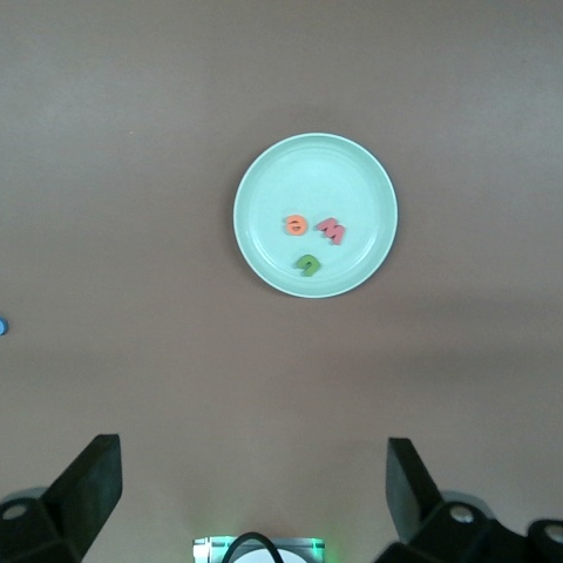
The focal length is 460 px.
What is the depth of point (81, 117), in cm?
54.3
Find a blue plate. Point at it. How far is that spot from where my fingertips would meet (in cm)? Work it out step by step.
Where the fingertips would meet: pixel (258, 448), depth ~ 16.4 cm
Blue plate: pixel (317, 176), depth ~ 55.8 cm
Ahead = object depth - fingertip depth = 55.8 - 16.4 = 39.4 cm
Right of the fingertips ~ 4.7 cm
Down from the fingertips ~ -19.1 cm
Total distance = sqrt(ahead**2 + right**2 + down**2) = sqrt(39.4**2 + 4.7**2 + (-19.1)**2) = 44.0 cm
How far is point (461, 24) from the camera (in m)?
0.532
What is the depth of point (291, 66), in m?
0.536
